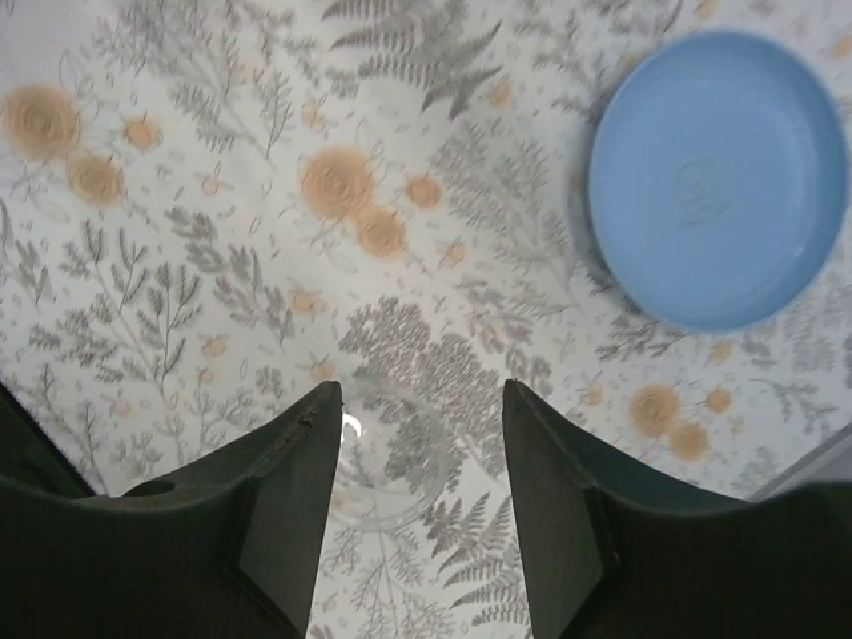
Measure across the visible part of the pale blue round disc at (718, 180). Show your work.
Real size ~ 19.7 cm
Edges: (718, 32), (718, 330)
Apparent size = 330 - 32 = 298 px
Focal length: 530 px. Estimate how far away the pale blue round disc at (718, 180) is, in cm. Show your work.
Distance = focal length * real size / apparent size = 530 * 19.7 / 298 = 35.0 cm
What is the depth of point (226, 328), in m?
0.330
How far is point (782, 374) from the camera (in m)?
0.405
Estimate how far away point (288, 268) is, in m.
0.332
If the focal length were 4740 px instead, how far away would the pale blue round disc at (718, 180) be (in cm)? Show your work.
Distance = focal length * real size / apparent size = 4740 * 19.7 / 298 = 313.3 cm
